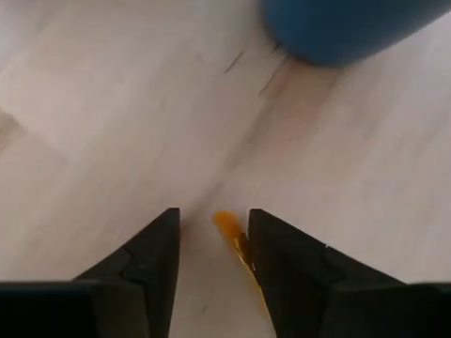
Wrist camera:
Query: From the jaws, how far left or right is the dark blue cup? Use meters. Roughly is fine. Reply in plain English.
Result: From here, 0.04 m to the right.
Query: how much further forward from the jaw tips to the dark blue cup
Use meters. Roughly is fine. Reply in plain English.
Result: Looks like 0.02 m.
